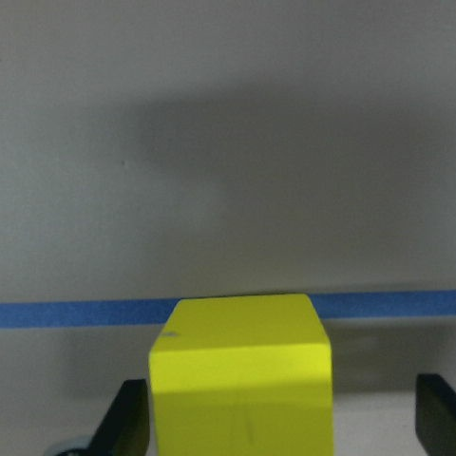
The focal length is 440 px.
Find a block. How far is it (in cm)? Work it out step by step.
Location: (240, 365)
Edge pixels: (150, 378), (331, 374)
Size in pixels = √((331 − 150)² + (378 − 374)²) = 181 px
True size ≈ 4.9 cm
Distance = focal length × true size ÷ size in pixels = 440 × 4.9 ÷ 181 = 11.9 cm
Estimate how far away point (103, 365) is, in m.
0.172
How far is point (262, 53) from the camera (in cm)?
15.8
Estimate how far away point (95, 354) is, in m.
0.172
